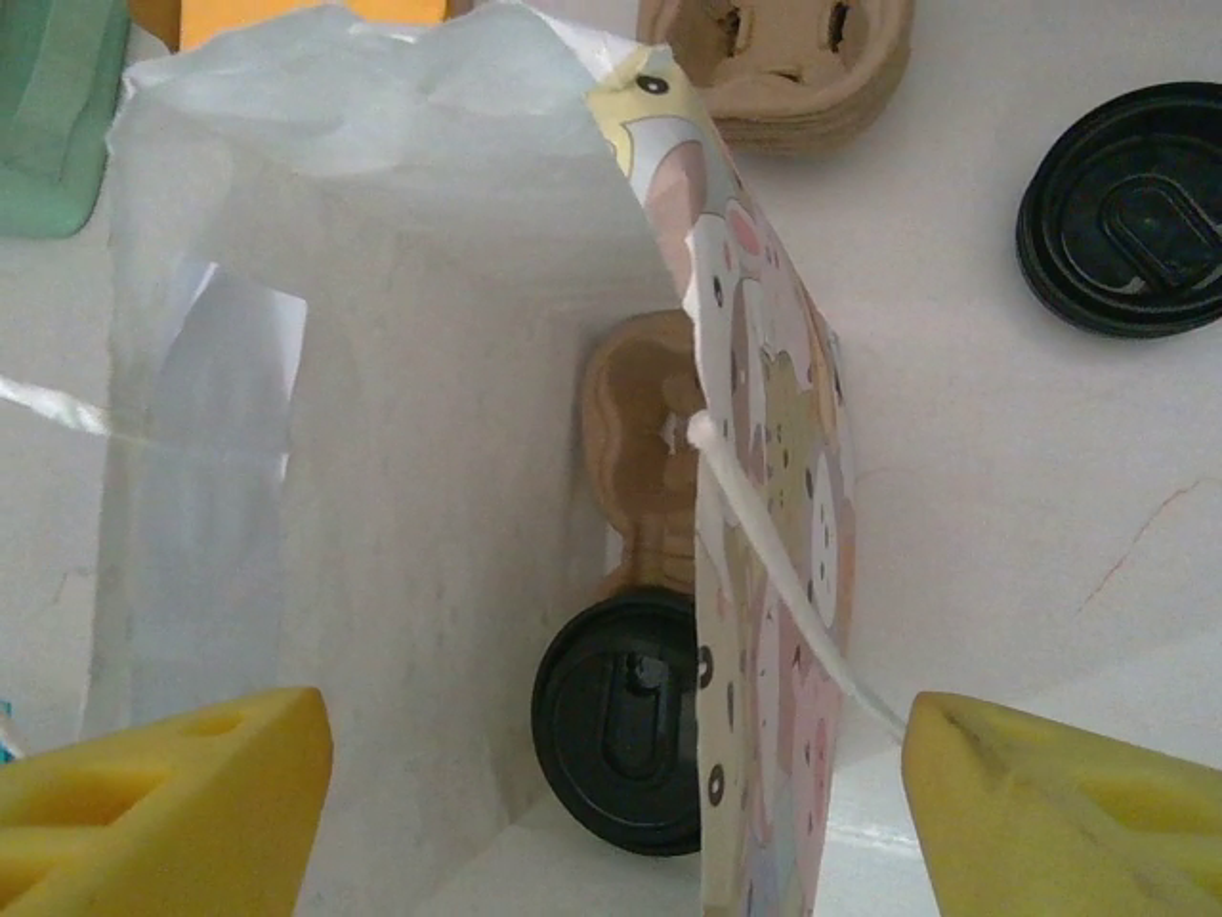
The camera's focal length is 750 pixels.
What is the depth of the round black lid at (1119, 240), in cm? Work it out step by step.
Physical span: about 8.7 cm
Edge pixels: (1119, 98), (1119, 335)
Span in the image = 335 - 98 = 237 px
Distance from the camera = focal length * physical span / span in the image = 750 * 8.7 / 237 = 27.5 cm
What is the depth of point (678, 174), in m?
0.110
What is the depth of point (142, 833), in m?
0.060
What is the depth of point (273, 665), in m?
0.185
